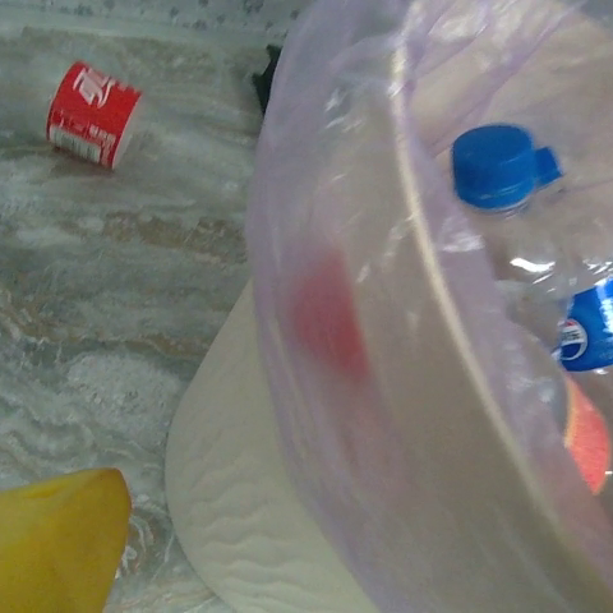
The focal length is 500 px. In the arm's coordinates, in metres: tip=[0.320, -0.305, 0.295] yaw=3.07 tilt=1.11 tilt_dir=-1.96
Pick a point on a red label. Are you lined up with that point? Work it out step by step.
Red label: pixel (91, 107)
Where the gripper would land if lowered straight down: (124, 580)
Gap right in the image ~ -0.105 m
Gap up in the image ~ 0.279 m
Image right, in the arm's axes = (cos(yaw), sin(yaw)) = (cos(3.07), sin(3.07)) = (-0.997, 0.072)
Image up, in the arm's axes = (-sin(yaw), cos(yaw)) = (-0.072, -0.997)
Move = gap right * image right + gap up * image up = -0.105 * (-0.997, 0.072) + 0.279 * (-0.072, -0.997) = (0.085, -0.286) m
Target = tip + move = (0.320, -0.305) + (0.085, -0.286) = (0.405, -0.591) m
Length of the move = sqrt(0.085**2 + (-0.286)**2) = 0.298 m
Lined up (within 0.02 m)? 0.298 >= 0.02, so no
